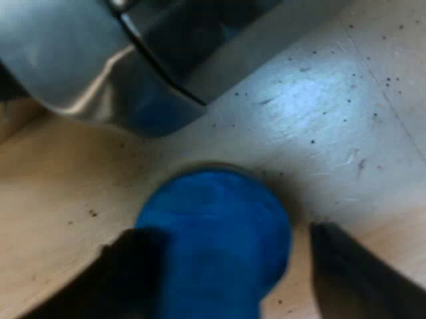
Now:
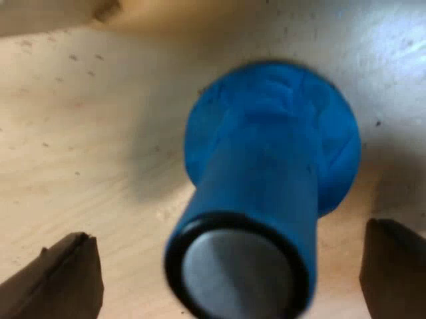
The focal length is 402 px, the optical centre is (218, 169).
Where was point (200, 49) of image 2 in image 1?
[78, 185]
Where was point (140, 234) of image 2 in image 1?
out of view
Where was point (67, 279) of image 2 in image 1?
on the gripper
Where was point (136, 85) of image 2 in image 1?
[23, 218]
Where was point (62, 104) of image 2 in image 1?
out of view
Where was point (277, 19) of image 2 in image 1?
[139, 159]
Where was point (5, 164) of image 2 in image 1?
out of view
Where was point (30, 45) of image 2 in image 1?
out of view
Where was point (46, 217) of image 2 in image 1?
out of view
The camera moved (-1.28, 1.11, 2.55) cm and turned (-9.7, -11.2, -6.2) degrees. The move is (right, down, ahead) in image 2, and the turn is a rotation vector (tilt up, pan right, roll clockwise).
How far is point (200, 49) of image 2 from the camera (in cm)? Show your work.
In image 1: (78, 185)
Lens distortion: small
With the camera's turn undone = (78, 185) rotated by (9.7, 11.2, 6.2) degrees = (163, 107)
Parallax in y = 107 - 49 = 58 px
Pixels from centre = 107 - 169 = -62 px
Depth = (focal length * move down - pixels from centre * move ahead) / parallax = (402 * 1.11 - (-62) * 2.55) / 58 = (446.22 - (-158.1)) / 58 = 604.32 / 58 = 10.4 cm
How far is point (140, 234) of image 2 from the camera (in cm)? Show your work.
In image 1: out of view, so can't triangulate
Depth ≈ 13.5 cm
